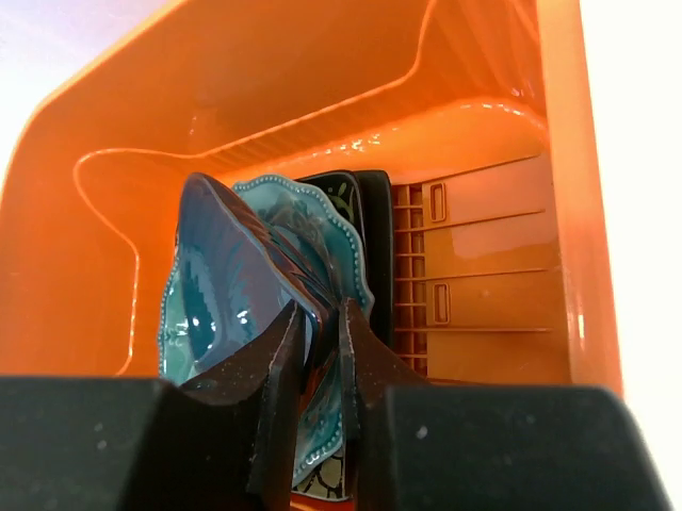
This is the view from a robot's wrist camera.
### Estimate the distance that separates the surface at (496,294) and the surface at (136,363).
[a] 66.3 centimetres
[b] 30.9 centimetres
[b]

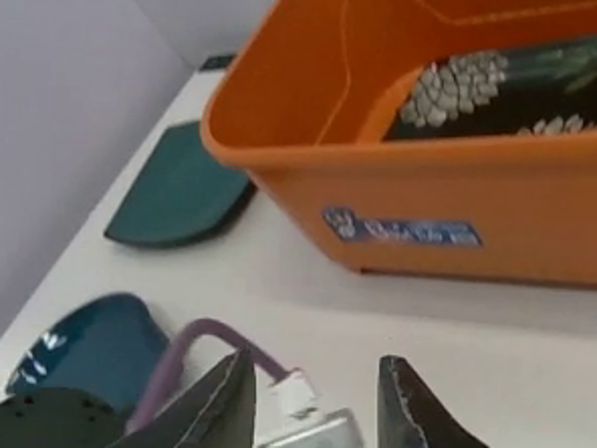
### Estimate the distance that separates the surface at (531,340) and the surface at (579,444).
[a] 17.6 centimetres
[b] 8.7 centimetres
[b]

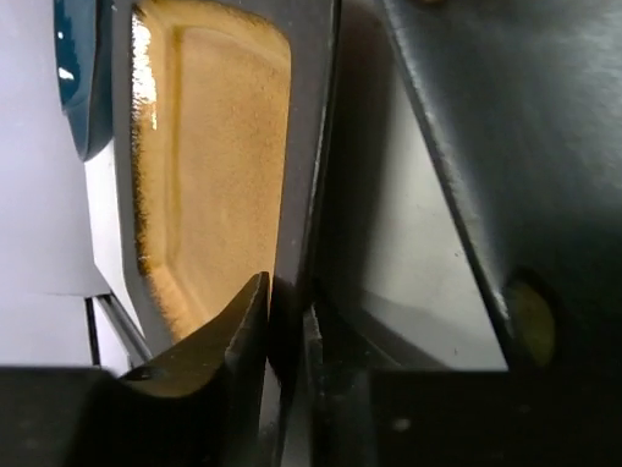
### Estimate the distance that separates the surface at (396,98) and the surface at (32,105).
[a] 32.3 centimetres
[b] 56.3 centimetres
[b]

